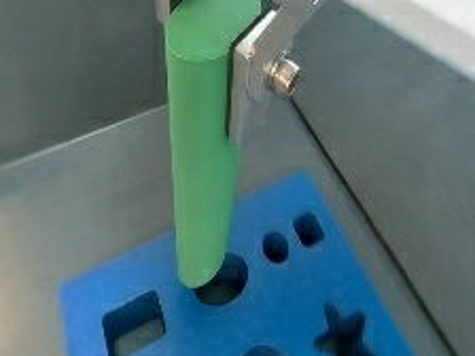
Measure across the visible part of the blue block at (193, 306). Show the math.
True size ≈ 24.6 cm
Endpoints: (62, 306), (382, 306)
Size in the image = 382 - 62 = 320 px
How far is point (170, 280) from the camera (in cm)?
26.1
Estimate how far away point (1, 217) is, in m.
0.338
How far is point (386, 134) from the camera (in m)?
0.340
